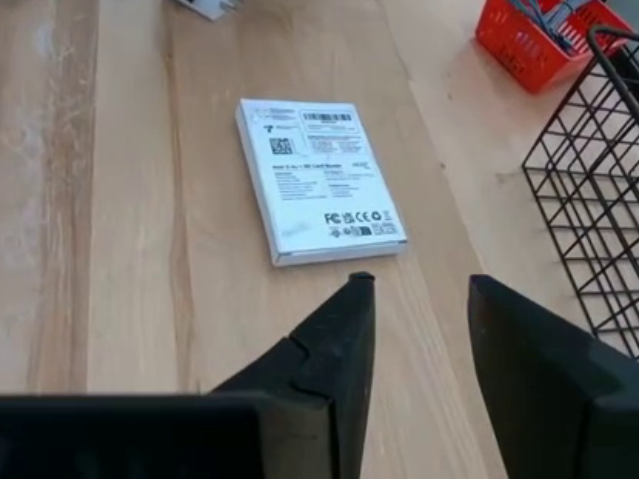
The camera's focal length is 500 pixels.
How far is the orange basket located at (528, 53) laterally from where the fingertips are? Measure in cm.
13.7 cm to the right
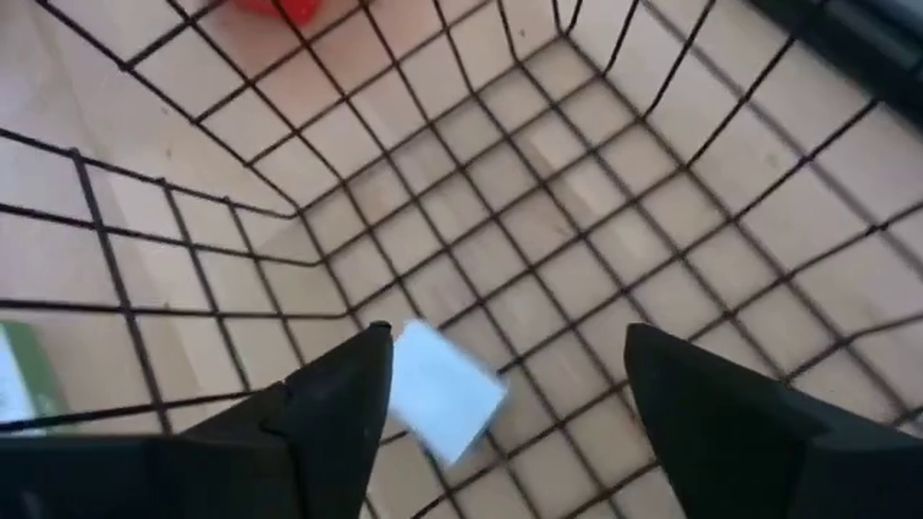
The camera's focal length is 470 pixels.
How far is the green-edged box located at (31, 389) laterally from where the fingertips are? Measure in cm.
21.4 cm to the left
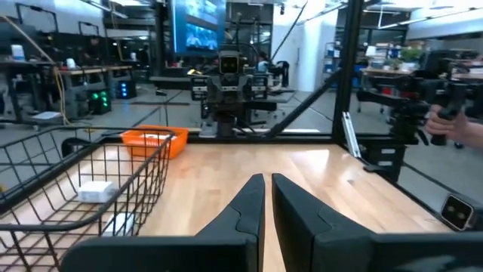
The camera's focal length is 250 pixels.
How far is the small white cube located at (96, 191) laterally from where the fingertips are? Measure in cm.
25.8 cm to the left
